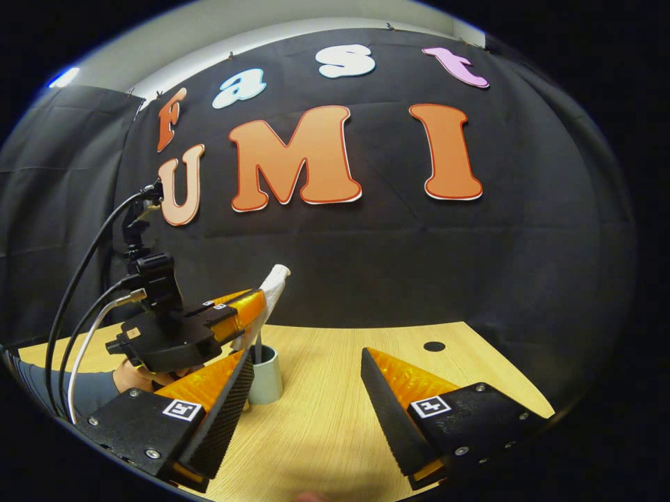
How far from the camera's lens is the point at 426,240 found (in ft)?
1.700

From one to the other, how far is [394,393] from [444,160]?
0.549 meters

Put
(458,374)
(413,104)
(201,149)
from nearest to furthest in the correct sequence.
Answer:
1. (458,374)
2. (413,104)
3. (201,149)

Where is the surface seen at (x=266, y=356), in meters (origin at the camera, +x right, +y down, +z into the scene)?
(-0.109, 0.200, 0.319)

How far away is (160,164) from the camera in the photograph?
0.642 m

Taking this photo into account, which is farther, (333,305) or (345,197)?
(333,305)

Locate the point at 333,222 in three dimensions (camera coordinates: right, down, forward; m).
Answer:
(-0.002, -0.080, 0.552)

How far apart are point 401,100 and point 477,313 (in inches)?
27.23

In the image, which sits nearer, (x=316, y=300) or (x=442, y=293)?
(x=442, y=293)

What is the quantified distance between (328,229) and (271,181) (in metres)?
0.214

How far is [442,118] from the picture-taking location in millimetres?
427

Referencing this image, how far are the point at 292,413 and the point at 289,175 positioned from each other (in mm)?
593

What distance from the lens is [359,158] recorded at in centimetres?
50.2

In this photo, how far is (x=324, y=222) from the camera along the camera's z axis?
1.828 ft

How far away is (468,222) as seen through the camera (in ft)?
1.582

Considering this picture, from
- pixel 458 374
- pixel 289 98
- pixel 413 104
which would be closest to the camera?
pixel 458 374

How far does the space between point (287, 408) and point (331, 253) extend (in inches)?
16.52

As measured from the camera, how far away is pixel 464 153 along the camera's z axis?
438mm

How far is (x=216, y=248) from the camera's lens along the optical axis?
64.0 centimetres

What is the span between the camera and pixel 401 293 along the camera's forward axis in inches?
22.20

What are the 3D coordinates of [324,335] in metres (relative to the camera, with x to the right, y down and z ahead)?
(-0.025, 0.267, 0.585)

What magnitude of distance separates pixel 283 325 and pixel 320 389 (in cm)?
35.5

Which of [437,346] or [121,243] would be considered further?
[121,243]
